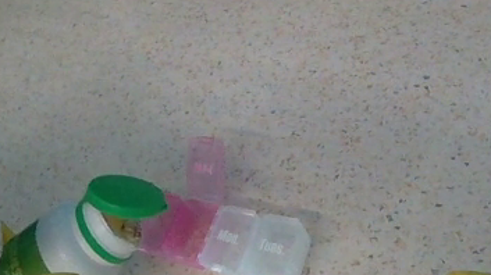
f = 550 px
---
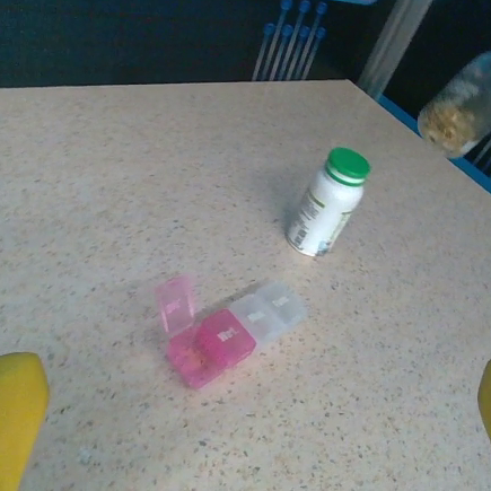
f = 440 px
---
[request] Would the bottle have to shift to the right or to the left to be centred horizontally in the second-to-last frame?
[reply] Right
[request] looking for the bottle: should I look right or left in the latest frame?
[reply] Right
